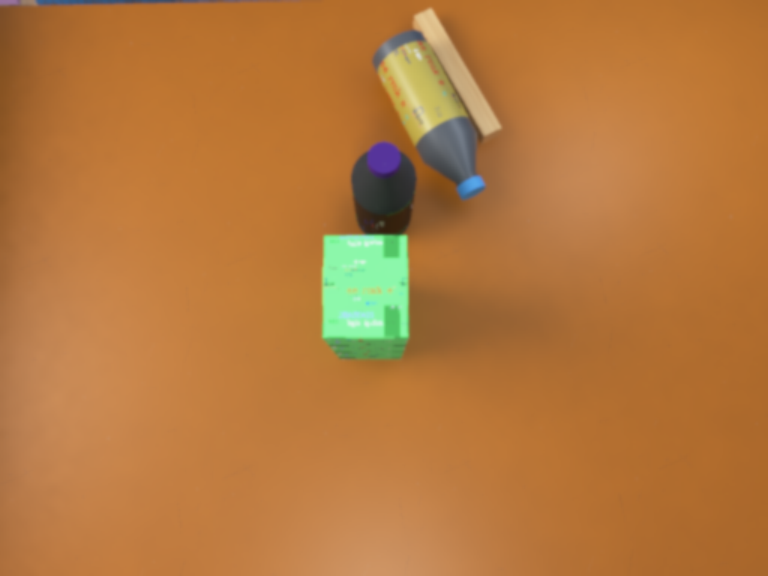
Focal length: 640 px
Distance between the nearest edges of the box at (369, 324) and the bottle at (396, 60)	11.5 cm
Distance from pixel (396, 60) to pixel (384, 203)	19.7 cm
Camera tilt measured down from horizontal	79°
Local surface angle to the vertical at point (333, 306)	90°
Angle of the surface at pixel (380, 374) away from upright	90°
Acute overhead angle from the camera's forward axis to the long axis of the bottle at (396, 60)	26°
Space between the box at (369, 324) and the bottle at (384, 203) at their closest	5.2 cm
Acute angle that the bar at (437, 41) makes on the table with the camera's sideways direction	63°
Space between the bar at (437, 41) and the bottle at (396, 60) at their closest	0.9 cm
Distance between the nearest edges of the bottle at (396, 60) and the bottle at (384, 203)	3.6 cm
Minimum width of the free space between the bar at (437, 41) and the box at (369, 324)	19.8 cm
